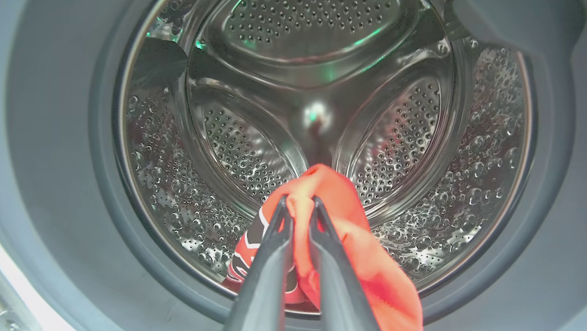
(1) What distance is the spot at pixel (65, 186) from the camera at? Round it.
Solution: Along the camera's viewing axis, the spot at pixel (65, 186) is 0.14 meters out.
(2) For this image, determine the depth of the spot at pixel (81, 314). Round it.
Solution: From where the picture was taken, the spot at pixel (81, 314) is about 0.13 meters away.
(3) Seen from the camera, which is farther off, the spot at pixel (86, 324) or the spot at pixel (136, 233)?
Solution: Of the pair the spot at pixel (86, 324) and the spot at pixel (136, 233), the one farther out is the spot at pixel (136, 233).
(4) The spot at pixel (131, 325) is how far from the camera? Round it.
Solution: In this image, the depth of the spot at pixel (131, 325) is roughly 0.15 meters.
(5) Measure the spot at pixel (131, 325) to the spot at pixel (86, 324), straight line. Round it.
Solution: The real-world distance between the spot at pixel (131, 325) and the spot at pixel (86, 324) is approximately 0.03 meters.
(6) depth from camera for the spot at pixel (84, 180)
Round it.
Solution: From the lens, the spot at pixel (84, 180) is about 0.16 meters away.
